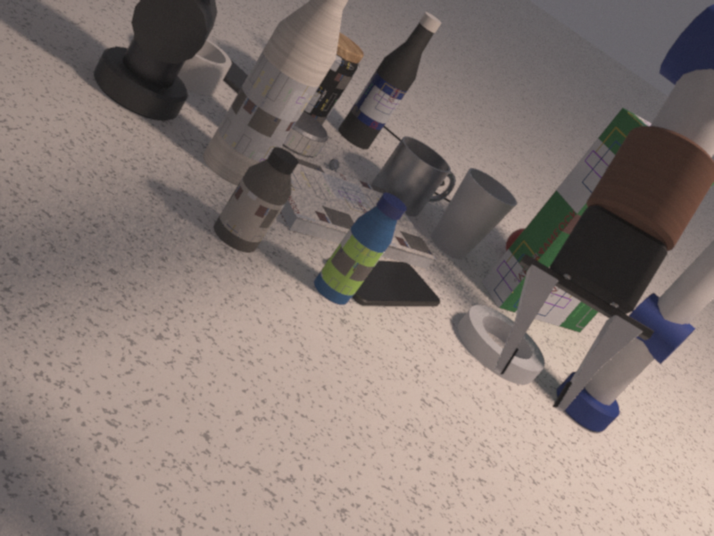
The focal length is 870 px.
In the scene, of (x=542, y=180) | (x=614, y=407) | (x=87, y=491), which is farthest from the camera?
(x=542, y=180)

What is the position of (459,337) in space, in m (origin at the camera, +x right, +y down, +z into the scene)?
(0.125, 0.085, 1.068)

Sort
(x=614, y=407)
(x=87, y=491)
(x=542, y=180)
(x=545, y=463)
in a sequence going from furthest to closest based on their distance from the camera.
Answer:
(x=542, y=180) > (x=614, y=407) > (x=545, y=463) > (x=87, y=491)

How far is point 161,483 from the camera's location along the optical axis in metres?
0.611

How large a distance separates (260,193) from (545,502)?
16.80 inches

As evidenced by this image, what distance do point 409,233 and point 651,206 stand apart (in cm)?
64.8

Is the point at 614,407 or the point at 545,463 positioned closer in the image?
the point at 545,463

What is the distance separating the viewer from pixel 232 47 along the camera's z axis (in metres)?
1.446

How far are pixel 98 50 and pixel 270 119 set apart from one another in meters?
0.289

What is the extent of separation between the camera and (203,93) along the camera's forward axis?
121.1cm

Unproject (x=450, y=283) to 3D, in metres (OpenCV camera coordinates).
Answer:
(0.127, 0.021, 1.183)

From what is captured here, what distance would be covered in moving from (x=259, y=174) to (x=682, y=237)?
5.657 ft

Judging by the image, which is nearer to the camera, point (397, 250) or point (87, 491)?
point (87, 491)

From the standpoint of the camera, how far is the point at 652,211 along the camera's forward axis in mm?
544

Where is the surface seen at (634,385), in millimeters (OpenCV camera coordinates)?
(404, 171, 1273)

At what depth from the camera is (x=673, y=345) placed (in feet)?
3.286

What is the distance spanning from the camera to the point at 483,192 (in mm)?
1205

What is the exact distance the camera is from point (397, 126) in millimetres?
1631

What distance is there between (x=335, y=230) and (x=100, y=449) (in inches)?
20.22

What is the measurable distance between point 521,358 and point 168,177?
492 millimetres

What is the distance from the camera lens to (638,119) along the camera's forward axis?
1117 millimetres

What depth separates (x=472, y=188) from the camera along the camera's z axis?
121.5 centimetres

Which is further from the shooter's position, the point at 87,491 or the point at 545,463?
the point at 545,463
